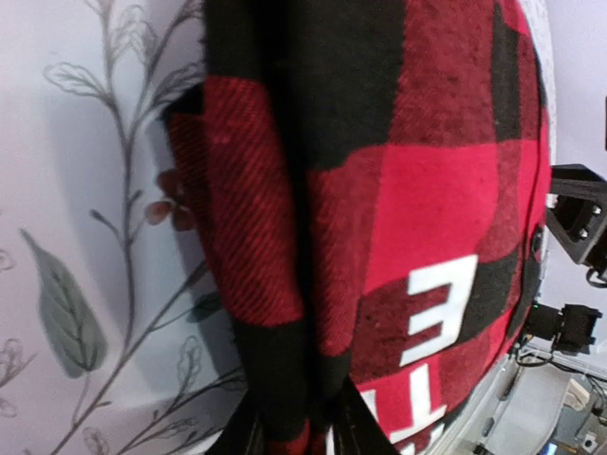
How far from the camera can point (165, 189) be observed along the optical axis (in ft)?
0.21

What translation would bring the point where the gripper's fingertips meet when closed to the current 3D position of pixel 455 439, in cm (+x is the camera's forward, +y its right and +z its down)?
(24.8, 21.3, 24.5)

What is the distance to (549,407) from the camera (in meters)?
0.56

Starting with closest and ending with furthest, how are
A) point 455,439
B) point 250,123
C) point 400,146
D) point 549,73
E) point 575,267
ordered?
point 250,123
point 400,146
point 455,439
point 549,73
point 575,267

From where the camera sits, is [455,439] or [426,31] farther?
[455,439]

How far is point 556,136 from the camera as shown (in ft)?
1.60

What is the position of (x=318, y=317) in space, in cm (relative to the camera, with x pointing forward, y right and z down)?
(6.5, 0.4, 1.9)

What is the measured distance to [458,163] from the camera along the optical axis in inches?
3.23

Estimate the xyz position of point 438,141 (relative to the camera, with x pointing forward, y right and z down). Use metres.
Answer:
(0.077, 0.036, -0.021)

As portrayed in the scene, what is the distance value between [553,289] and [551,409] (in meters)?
0.31

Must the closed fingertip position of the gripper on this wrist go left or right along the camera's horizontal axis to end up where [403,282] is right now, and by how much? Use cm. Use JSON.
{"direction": "right", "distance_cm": 2.8}

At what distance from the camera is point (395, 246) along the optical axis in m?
0.08

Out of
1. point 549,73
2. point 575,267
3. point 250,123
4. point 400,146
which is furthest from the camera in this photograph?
point 575,267

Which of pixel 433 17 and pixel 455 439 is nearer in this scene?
pixel 433 17

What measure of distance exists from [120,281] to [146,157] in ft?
0.09

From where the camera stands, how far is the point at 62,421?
2.12 inches

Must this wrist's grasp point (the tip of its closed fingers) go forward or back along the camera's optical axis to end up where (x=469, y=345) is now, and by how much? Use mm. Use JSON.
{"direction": "forward", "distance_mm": 20}

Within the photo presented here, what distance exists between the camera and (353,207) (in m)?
0.06

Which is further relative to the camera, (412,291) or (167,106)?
(412,291)

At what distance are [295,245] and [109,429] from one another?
70 millimetres

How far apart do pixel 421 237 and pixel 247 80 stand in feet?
0.19

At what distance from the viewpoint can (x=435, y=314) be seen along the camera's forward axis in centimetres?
9.5

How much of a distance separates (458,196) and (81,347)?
10.4cm

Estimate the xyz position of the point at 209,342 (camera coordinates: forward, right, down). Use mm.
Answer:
(79, -24, 31)

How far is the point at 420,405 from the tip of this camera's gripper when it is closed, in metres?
0.05

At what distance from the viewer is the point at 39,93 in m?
0.04

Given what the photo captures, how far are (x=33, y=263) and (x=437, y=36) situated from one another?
0.353ft
